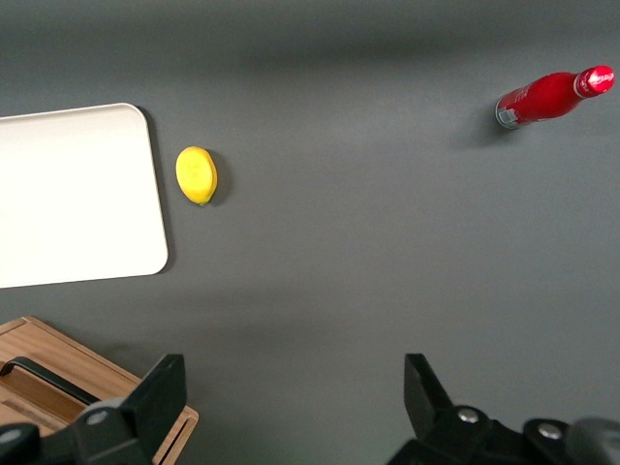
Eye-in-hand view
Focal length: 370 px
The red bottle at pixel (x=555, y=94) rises 191 mm from the table.
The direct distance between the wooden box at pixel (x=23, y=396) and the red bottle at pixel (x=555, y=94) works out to 760 mm.
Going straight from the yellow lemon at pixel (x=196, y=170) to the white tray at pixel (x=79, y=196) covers 211 mm.
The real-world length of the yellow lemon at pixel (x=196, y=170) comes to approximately 82 mm.
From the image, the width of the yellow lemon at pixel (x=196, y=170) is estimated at 57 mm.
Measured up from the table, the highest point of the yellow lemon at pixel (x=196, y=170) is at 39 mm.
